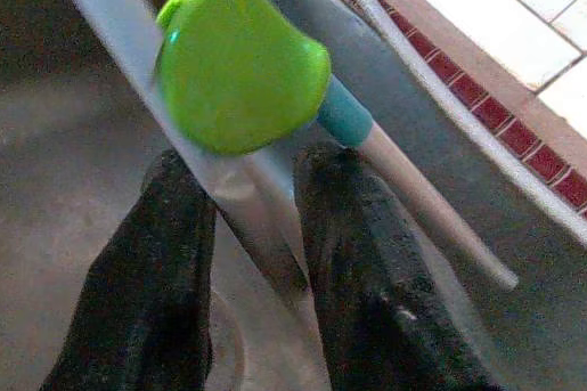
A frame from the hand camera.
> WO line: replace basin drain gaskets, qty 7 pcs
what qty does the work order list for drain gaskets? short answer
7 pcs
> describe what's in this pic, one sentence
Two dark gripper fingers reach into what looks like a metal sink or basin, toward a few long slim items, one with a glossy green rounded part, with a tiled surface at the upper right.
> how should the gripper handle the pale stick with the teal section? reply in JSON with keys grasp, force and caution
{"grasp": "pinch across the narrow shaft", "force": "light to moderate", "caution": "surface may be wet and slippery, and other items lie right next to it"}
> How far should the jaws open to grab the item at <242, 62>? Tell me briefly.
That'd be about 2.7 cm.
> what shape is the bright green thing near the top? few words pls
rounded, roughly apple-like
